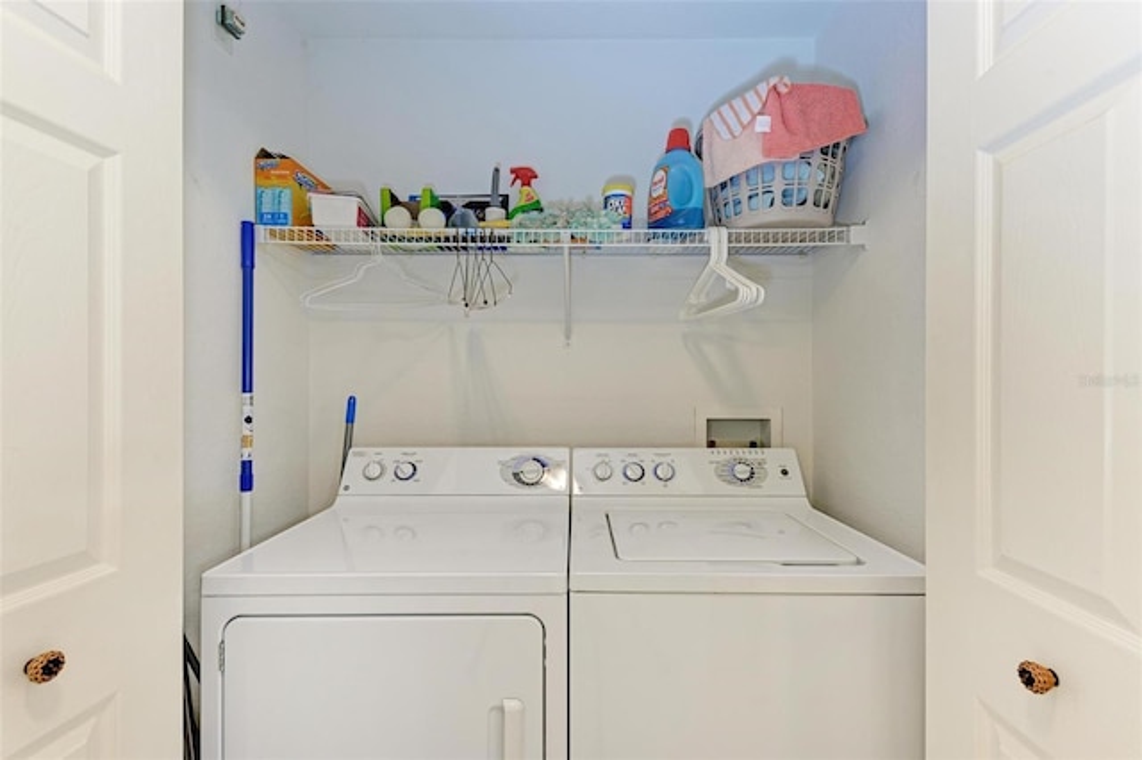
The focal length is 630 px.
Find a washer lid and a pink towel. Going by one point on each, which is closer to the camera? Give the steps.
Washer lid: pixel (723, 539), depth ~ 135.6 cm
Pink towel: pixel (736, 132), depth ~ 150.7 cm
Depths: 135.6 < 150.7
Answer: washer lid
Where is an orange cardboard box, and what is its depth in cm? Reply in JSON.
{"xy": [282, 190], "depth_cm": 153.1}
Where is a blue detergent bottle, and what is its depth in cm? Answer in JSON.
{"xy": [677, 188], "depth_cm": 158.8}
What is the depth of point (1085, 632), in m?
0.749
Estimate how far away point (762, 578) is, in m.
1.145
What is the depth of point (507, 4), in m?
1.686
